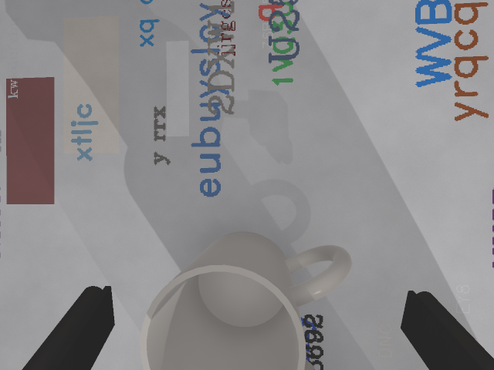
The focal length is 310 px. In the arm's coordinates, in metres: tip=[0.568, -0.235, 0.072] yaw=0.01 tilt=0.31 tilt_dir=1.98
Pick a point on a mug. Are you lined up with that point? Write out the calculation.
Mug: pixel (238, 307)
Going straight down, the gripper lands at: (263, 283)
Error right in the picture ≈ -0.021 m
Error up in the picture ≈ -0.049 m
Picture right, in the arm's axes = (cos(yaw), sin(yaw)) = (cos(0.01), sin(0.01)) = (1.000, 0.010)
Picture up, in the arm's axes = (-sin(yaw), cos(yaw)) = (-0.010, 1.000)
Move = error right * picture right + error up * picture up = -0.021 * (1.000, 0.010) + (-0.049) * (-0.010, 1.000) = (-0.021, -0.049) m
Goal = tip + move = (0.568, -0.235) + (-0.021, -0.049) = (0.547, -0.284) m
Distance to move = sqrt((-0.021)^2 + (-0.049)^2) = 0.053 m
Lined up (within 0.02 m)? 0.053 >= 0.02, so no
